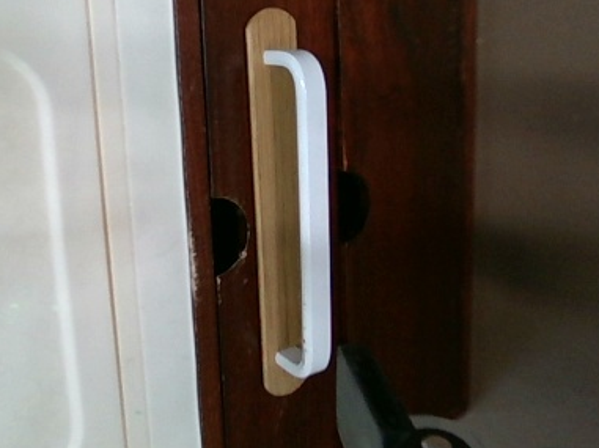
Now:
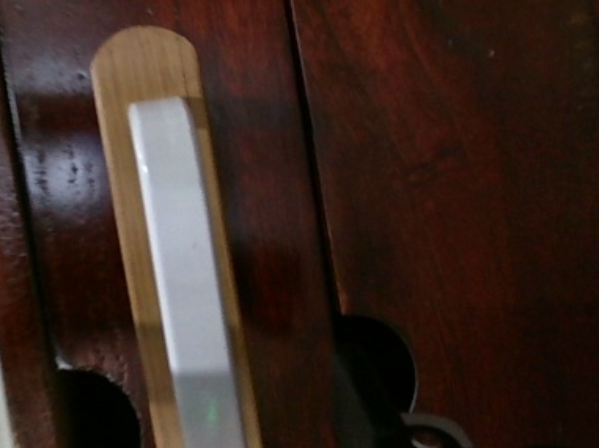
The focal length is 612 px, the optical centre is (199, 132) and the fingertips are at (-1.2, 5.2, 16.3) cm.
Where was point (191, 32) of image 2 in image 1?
[292, 13]
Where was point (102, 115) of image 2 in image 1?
[250, 56]
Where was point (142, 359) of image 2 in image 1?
[255, 192]
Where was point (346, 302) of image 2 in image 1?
[346, 165]
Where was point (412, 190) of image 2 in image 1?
[379, 108]
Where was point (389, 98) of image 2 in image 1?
[373, 59]
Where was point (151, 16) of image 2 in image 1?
[275, 2]
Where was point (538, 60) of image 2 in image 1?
[435, 47]
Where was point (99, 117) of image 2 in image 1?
[248, 56]
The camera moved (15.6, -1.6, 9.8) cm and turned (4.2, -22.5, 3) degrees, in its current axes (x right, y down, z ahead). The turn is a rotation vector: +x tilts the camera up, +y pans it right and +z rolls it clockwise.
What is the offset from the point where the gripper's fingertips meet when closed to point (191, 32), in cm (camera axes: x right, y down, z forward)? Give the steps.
Same point in image 1: (292, 13)
Lens distortion: small
Corrected for the turn = (292, 13) rotated by (-4.2, 22.5, -3) degrees = (559, 33)
Parallax in x = 559 - 191 = 368 px
Pixels from centre = 559 - 199 = 360 px
Depth = (focal length × move right - pixels from centre × move ahead) / parallax = (612 × 15.6 - 360 × 9.8) / 368 = (9547.2 - 3528) / 368 = 6019.2 / 368 = 16.4 cm
Right of the camera = (x - centre x) × depth / focal length = (191 - 199) × 16.4 / 612 = -0.2 cm
Down from the camera = (y - centre y) × depth / focal length = (32 - 132) × 16.4 / 612 = -2.7 cm
From the fingertips = (right, down, depth) - fingertips = (-0.2, -2.7, 16.4) - (-1.2, 5.2, 16.3) = (1.0, -7.9, 0.1) cm
Between the fingers? no
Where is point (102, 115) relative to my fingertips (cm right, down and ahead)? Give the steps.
Same point in image 1: (250, 56)
Lens distortion: small
Corrected for the turn = (250, 56) rotated by (-4.2, 22.5, -3) degrees = (509, 86)
Parallax in x = 509 - 102 = 407 px
Pixels from centre = 509 - 199 = 310 px
Depth = (focal length × move right - pixels from centre × move ahead) / parallax = (612 × 15.6 - 310 × 9.8) / 407 = (9547.2 - 3038) / 407 = 6509.2 / 407 = 16.0 cm
Right of the camera = (x - centre x) × depth / focal length = (102 - 199) × 16.0 / 612 = -2.5 cm
Down from the camera = (y - centre y) × depth / focal length = (115 - 132) × 16.0 / 612 = -0.4 cm
From the fingertips = (right, down, depth) - fingertips = (-2.5, -0.4, 16.0) - (-1.2, 5.2, 16.3) = (-1.3, -5.6, -0.3) cm
Between the fingers? no
